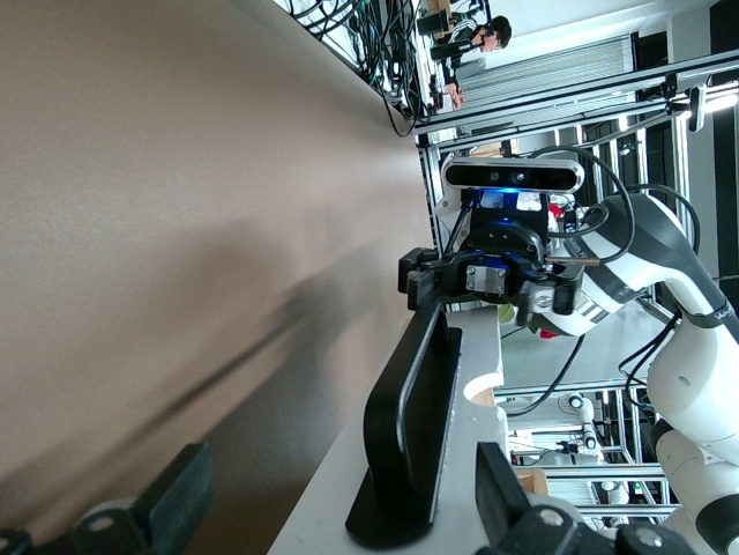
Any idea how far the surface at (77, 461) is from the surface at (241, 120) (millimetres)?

284

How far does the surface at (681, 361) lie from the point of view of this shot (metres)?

0.502

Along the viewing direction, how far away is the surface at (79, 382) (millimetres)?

205

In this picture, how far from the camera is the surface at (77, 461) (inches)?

7.9

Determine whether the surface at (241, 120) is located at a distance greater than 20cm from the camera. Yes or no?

Yes.

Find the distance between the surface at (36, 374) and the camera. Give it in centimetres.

18.7

